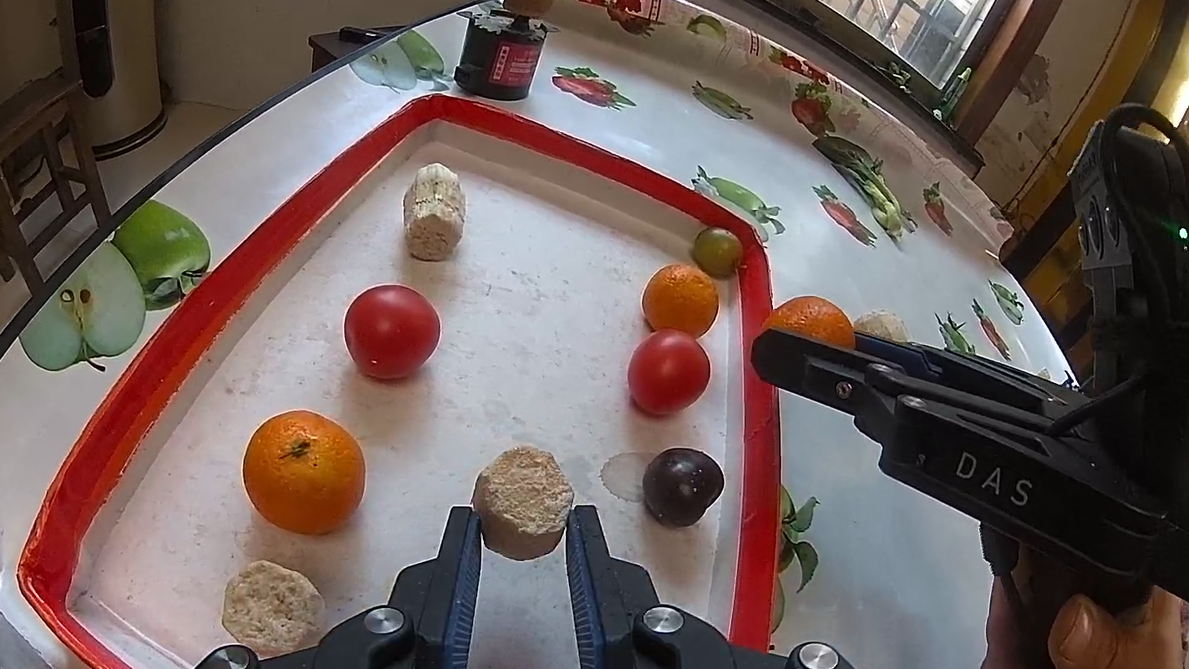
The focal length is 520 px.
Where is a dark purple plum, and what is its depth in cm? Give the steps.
Position in the image: (683, 487)
Endpoints: (650, 515), (709, 456)
Span in pixels = sqrt((709 - 650)**2 + (515 - 456)**2) = 83 px
Physical span ~ 2.8 cm
Distance from the camera = focal length * physical span / span in pixels = 520 * 2.8 / 83 = 17.5 cm
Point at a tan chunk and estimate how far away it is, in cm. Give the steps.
Position in the image: (522, 514)
Endpoints: (507, 450), (541, 557)
Span in pixels = sqrt((541 - 507)**2 + (557 - 450)**2) = 112 px
Physical span ~ 2.7 cm
Distance from the camera = focal length * physical span / span in pixels = 520 * 2.7 / 112 = 12.5 cm
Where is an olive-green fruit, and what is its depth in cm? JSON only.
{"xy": [716, 251], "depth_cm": 25.8}
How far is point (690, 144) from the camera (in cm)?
37.8
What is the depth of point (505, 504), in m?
0.117
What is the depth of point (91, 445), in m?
0.109
